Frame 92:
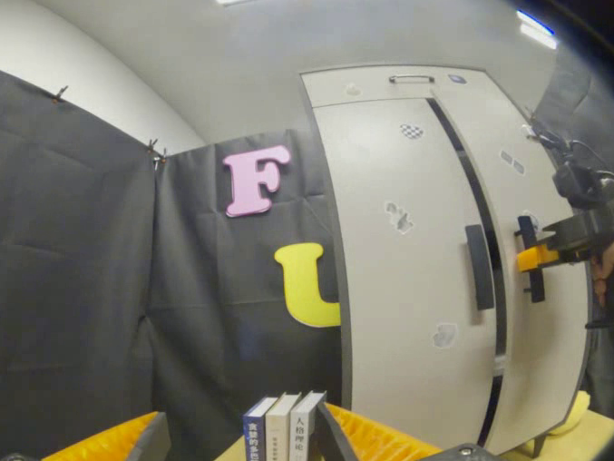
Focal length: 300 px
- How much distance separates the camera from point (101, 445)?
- 6 centimeters
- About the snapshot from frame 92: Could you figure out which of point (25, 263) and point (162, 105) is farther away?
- point (162, 105)
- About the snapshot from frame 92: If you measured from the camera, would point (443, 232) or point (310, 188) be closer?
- point (443, 232)
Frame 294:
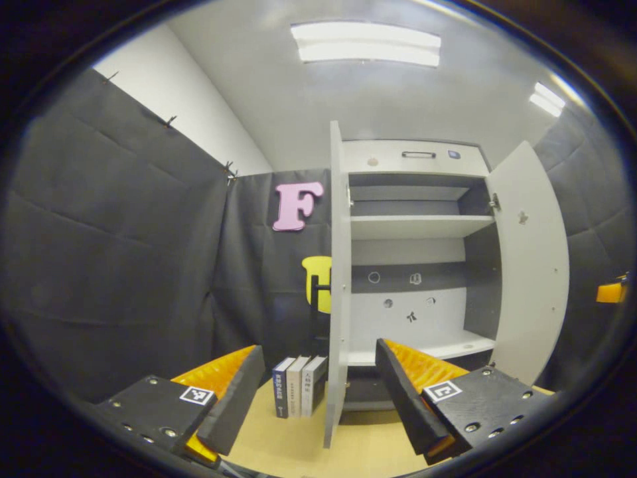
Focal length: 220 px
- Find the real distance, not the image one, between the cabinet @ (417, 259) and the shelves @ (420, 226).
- 21 centimeters
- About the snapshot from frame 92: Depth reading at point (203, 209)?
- 111 centimeters
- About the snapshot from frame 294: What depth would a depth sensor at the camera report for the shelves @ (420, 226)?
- 63 centimeters
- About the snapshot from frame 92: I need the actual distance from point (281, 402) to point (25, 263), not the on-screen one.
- 77 centimeters
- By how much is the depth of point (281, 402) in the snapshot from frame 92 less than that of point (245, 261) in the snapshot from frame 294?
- 57 centimeters
